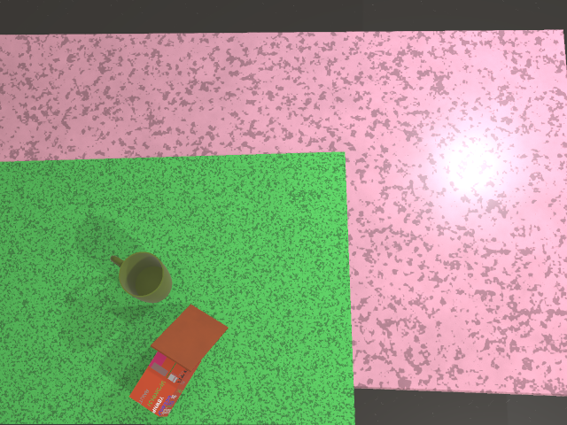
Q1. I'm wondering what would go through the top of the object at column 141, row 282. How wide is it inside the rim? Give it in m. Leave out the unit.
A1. 0.07

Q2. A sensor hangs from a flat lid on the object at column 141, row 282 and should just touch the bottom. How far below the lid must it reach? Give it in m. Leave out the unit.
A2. 0.08

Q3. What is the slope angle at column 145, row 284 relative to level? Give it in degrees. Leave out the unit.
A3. 0

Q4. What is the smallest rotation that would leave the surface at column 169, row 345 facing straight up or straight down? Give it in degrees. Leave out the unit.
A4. 43

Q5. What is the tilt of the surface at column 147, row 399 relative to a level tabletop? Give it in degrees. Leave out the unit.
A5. 0

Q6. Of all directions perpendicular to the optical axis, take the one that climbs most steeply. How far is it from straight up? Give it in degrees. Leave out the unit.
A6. 74

